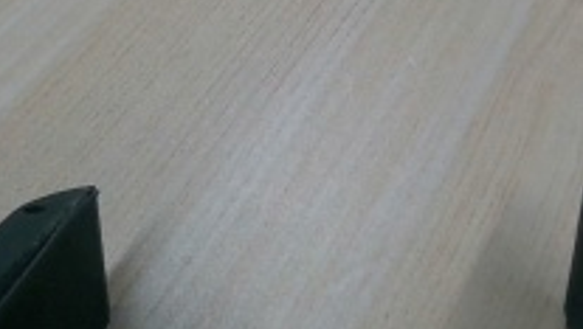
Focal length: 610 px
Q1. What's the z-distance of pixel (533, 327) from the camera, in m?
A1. 0.100 metres

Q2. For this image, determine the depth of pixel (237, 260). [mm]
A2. 106 millimetres

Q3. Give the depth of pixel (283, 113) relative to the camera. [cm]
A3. 12.2 centimetres

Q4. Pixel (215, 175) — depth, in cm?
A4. 11.5 centimetres

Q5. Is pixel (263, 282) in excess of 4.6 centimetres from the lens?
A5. yes

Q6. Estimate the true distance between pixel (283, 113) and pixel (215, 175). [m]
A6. 0.019 metres

